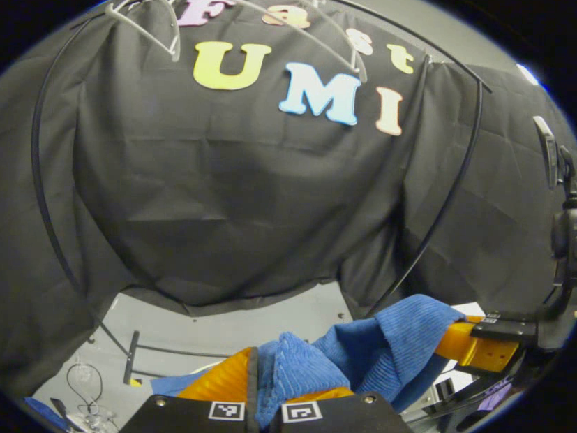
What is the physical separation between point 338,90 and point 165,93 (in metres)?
0.704

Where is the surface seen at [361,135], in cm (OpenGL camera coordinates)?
(32.6, 40.6, -89.3)

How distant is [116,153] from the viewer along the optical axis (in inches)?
26.39

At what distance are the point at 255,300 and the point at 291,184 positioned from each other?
2.398ft

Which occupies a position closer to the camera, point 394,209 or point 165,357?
point 165,357

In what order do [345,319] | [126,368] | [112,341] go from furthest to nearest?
[345,319] > [112,341] > [126,368]

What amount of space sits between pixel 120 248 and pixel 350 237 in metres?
1.160

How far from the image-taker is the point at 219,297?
105.8 cm

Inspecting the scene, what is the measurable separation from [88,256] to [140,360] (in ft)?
2.025

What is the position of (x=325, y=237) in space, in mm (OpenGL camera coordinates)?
(187, -119, -1101)

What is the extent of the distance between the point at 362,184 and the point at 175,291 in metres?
1.104

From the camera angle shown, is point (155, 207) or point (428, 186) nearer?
point (155, 207)

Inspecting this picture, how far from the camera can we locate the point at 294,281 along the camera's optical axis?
1.196 meters

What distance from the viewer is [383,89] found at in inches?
30.53

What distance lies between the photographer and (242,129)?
810mm

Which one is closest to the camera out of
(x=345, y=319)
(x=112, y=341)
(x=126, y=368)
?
(x=126, y=368)

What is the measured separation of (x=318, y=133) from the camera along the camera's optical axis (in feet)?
2.833

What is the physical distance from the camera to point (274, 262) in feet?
3.555

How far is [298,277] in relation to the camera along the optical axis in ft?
3.898

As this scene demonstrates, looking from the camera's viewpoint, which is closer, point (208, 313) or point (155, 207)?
point (155, 207)

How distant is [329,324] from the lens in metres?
1.105

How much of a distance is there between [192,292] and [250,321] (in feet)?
1.135

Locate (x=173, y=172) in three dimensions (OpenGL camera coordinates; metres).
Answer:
(-0.453, 0.207, -0.790)
